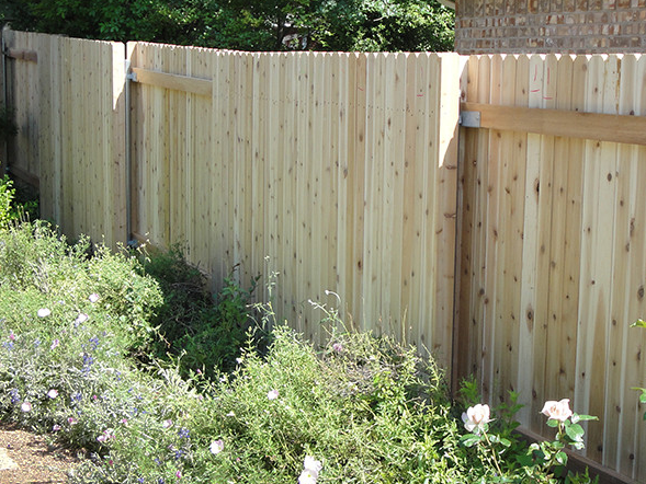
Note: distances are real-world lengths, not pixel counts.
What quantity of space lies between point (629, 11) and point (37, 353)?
524 cm

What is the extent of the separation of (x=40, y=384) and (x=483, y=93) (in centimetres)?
267

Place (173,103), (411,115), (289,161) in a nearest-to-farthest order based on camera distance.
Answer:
(411,115) → (289,161) → (173,103)

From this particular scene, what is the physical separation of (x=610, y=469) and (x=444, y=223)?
135cm

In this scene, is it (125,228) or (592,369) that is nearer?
(592,369)

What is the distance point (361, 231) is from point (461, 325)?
89cm

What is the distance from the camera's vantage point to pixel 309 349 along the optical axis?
474 cm

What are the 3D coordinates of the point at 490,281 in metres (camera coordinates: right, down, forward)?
(0.78, 0.19, 4.53)

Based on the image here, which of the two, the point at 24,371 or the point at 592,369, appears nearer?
the point at 592,369

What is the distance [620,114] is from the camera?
3.67 meters

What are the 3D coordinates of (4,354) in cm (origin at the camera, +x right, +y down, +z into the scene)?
(-166, 59, 529)

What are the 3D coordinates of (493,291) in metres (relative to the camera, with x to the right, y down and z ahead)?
(0.79, 0.23, 4.52)

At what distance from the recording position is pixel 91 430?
15.7 ft

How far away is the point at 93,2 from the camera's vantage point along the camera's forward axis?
14.9m

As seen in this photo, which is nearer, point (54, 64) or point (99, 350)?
point (99, 350)

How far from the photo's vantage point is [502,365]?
448 centimetres

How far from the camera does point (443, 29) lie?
16331mm

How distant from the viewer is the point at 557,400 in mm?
4121

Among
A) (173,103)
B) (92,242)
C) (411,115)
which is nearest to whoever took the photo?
(411,115)

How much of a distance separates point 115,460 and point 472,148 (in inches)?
83.6

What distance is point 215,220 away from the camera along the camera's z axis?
715 cm

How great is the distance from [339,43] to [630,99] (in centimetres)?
1267

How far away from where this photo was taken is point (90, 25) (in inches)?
623
